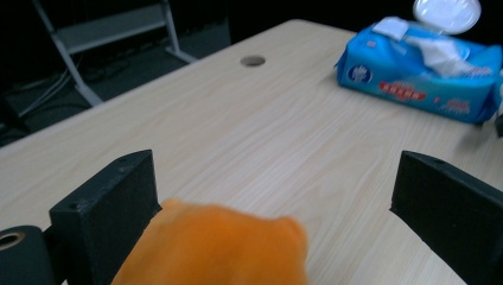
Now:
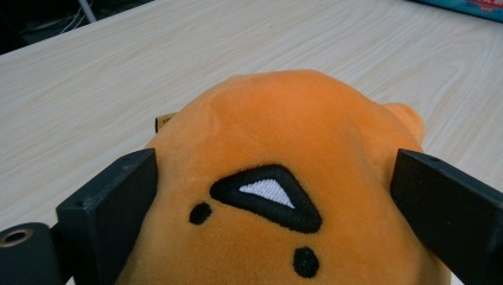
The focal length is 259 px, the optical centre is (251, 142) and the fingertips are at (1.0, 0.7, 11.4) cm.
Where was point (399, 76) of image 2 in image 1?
[330, 165]
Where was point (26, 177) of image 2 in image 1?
out of view
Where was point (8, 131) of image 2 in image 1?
out of view
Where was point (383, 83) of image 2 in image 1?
[317, 173]
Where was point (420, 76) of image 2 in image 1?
[347, 164]
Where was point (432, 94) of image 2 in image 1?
[355, 182]
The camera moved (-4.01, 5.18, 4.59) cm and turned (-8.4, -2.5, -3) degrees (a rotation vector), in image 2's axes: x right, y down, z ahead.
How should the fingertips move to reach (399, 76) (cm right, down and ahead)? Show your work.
Same point in image 1: (330, 165)
Lens distortion: small
Corrected for the turn = (330, 165) rotated by (8.4, 2.5, 3) degrees = (342, 131)
Shift in x = 342 - 399 = -57 px
Pixels from centre = 342 - 251 = 91 px
Depth = (focal length * move right - pixels from centre * move ahead) / shift = (259 * (-4.01) - 91 * 4.59) / (-57) = (-1038.59 - 417.69) / (-57) = -1456.28 / (-57) = 25.5 cm
Right of the camera ≈ 14.7 cm
Down from the camera ≈ -6.6 cm
From the fingertips = (right, down, depth) - fingertips = (14.7, -6.6, 25.5) - (1.0, 0.7, 11.4) = (13.7, -7.3, 14.1) cm
If I closed now, would that point be between the fingertips? no
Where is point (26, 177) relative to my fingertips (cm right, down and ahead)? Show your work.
Same point in image 1: out of view, so can't triangulate
Estimated depth ≈ 19.2 cm
Right of the camera ≈ -16.9 cm
Down from the camera ≈ 2.6 cm
From the fingertips = (right, down, depth) - fingertips = (-16.9, 2.6, 19.2) - (1.0, 0.7, 11.4) = (-17.9, 1.9, 7.8) cm
If I closed now, would that point be between the fingertips? no
